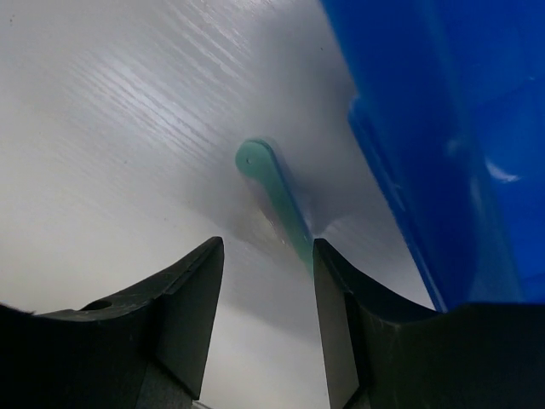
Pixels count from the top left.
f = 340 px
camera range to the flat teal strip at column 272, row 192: 6 in
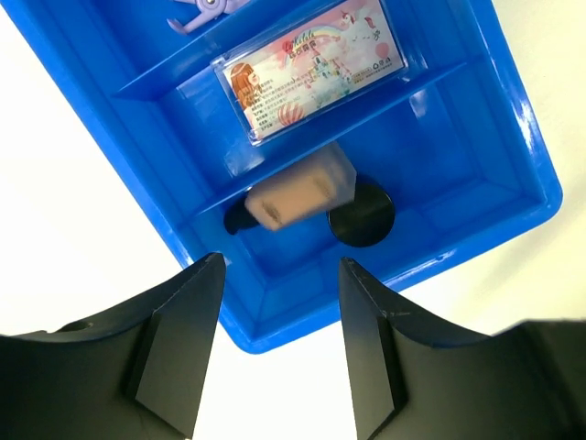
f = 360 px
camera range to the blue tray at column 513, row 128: 7 in
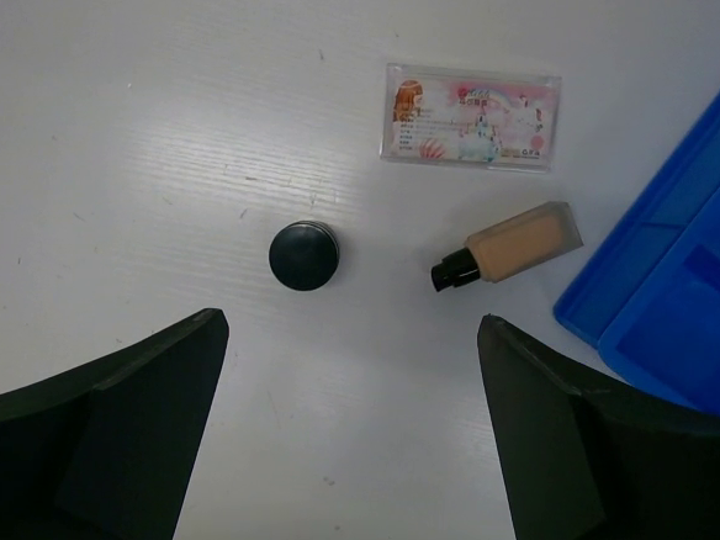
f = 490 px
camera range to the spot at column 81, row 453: 3 in
